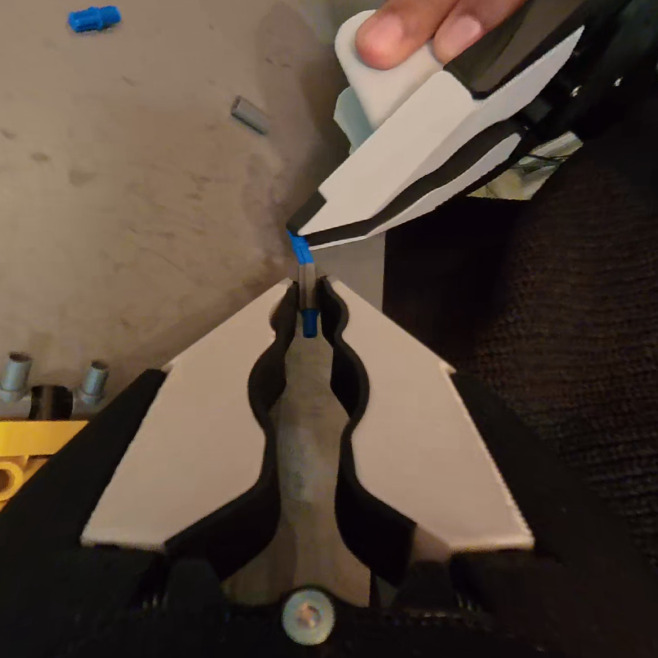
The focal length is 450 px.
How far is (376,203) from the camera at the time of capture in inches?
5.65

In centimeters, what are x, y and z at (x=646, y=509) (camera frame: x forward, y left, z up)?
(15.0, -10.3, -5.9)

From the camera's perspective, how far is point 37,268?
11.3cm

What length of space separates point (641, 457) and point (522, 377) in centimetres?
4.7

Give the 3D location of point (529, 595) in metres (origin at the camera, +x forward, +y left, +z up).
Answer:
(0.059, -0.025, -0.034)

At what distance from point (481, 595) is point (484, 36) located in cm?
13.8

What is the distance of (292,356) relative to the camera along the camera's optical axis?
16.8 centimetres

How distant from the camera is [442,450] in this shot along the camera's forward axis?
7.8 centimetres

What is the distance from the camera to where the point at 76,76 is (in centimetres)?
13.3

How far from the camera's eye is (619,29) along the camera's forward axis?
0.457ft

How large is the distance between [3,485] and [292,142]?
0.536 feet

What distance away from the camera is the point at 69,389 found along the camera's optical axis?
10.5 centimetres

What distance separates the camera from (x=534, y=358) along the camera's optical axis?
187 mm

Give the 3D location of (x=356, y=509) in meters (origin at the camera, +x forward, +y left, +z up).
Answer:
(0.071, -0.004, -0.028)

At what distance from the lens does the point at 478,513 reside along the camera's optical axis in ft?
0.224

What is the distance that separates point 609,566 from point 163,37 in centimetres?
19.3
